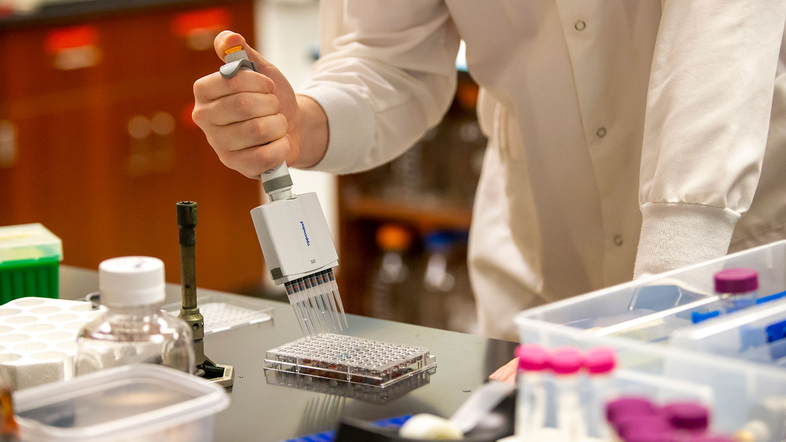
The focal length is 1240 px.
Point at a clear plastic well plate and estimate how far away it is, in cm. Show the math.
Location: (350, 360)
Opposite edges: (265, 355), (436, 363)
Size in the image = √((436 − 265)² + (363 − 355)²) = 171 px
Actual size ≈ 14.2 cm
Depth = focal length × actual size ÷ size in the image = 1240 × 14.2 ÷ 171 = 103.0 cm
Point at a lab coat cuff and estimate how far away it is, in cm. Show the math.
Location: (681, 236)
Opposite edges: (637, 251), (739, 216)
Size in the image = √((739 − 637)² + (251 − 216)²) = 108 px
Actual size ≈ 9.1 cm
Depth = focal length × actual size ÷ size in the image = 1240 × 9.1 ÷ 108 = 104.5 cm
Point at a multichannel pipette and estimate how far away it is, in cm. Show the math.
Location: (294, 240)
Opposite edges: (231, 49), (328, 332)
Size in the image = √((328 − 231)² + (332 − 49)²) = 299 px
Actual size ≈ 25.3 cm
Depth = focal length × actual size ÷ size in the image = 1240 × 25.3 ÷ 299 = 104.9 cm
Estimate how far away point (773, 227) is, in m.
1.224
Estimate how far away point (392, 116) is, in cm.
139.4
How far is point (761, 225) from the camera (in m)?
1.227
